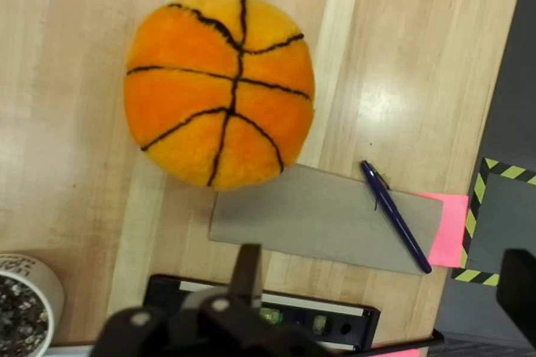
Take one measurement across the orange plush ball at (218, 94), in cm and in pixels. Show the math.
Real size ≈ 12.6 cm
Endpoints: (124, 94), (313, 94)
Apparent size = 313 − 124 = 189 px
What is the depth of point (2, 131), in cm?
32.4
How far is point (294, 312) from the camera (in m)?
0.40
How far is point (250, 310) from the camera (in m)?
0.11
